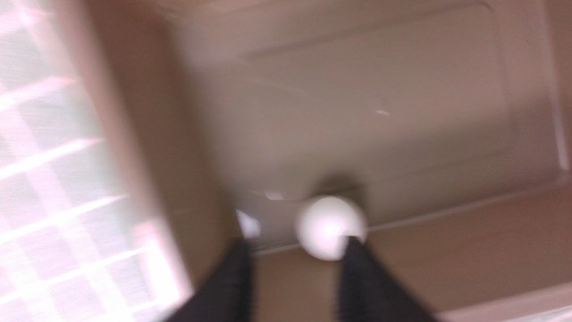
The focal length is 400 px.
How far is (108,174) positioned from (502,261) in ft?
0.797

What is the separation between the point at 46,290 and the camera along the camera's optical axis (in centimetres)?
27.8

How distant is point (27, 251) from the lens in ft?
0.892

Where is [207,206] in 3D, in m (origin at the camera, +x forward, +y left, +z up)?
(0.240, 0.048, -0.024)

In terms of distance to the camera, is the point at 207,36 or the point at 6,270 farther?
the point at 6,270

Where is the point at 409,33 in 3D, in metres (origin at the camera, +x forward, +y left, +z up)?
(0.260, -0.078, 0.085)

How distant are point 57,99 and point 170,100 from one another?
0.083 meters

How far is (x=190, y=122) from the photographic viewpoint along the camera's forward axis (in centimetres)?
24.6

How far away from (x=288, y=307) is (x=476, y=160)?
0.532ft

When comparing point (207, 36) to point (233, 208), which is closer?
point (207, 36)

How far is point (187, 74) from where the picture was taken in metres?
0.252

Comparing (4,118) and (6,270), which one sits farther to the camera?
(6,270)

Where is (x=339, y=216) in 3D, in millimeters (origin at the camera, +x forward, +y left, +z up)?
(263, -33, -33)

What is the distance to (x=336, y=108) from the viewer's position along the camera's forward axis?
265 millimetres

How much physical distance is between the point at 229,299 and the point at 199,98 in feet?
0.636

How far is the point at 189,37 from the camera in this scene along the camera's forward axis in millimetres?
251

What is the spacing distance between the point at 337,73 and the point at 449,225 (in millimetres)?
122

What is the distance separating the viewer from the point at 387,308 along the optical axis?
0.254 ft

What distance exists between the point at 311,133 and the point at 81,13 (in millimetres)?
149

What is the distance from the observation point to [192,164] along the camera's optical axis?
0.233 m

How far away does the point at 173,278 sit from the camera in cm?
18.9
